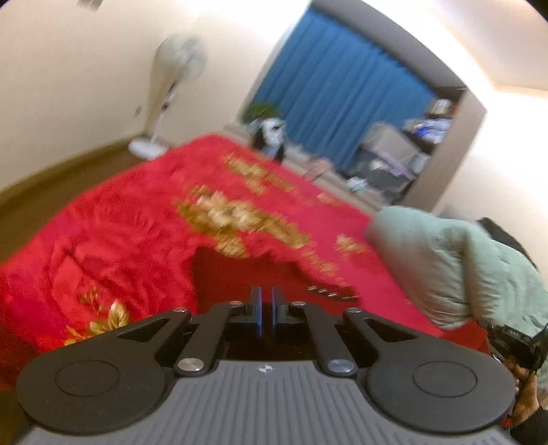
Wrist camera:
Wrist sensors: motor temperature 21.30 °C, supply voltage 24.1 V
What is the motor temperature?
21.30 °C

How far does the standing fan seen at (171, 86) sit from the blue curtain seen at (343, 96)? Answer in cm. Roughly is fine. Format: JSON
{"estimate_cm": 181}

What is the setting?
It looks like a bedroom, with a bed under a patterned cover.

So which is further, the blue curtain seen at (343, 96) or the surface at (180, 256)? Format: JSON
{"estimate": "blue curtain seen at (343, 96)"}

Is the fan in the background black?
No, the fan is white.

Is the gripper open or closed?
Open

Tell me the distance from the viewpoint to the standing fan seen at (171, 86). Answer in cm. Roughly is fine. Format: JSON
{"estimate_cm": 177}

